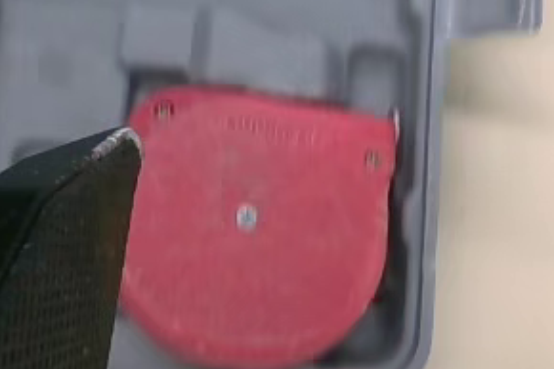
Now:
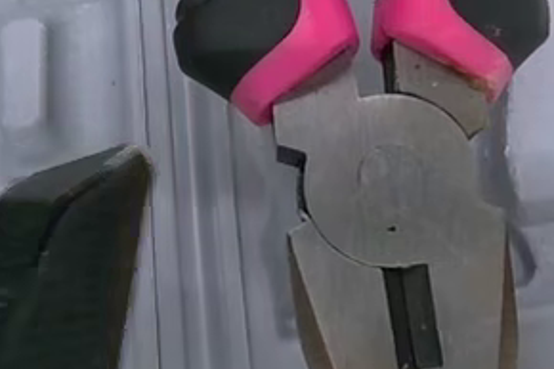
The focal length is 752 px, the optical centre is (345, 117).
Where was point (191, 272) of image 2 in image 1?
out of view
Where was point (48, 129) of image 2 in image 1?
out of view
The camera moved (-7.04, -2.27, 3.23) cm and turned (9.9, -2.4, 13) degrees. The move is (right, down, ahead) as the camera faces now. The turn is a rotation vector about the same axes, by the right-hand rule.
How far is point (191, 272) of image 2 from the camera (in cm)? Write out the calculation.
In image 1: out of view, so can't triangulate
Depth by eye ≈ 13.3 cm
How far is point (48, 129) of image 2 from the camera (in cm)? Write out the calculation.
In image 1: out of view, so can't triangulate
Depth by eye ≈ 15.3 cm
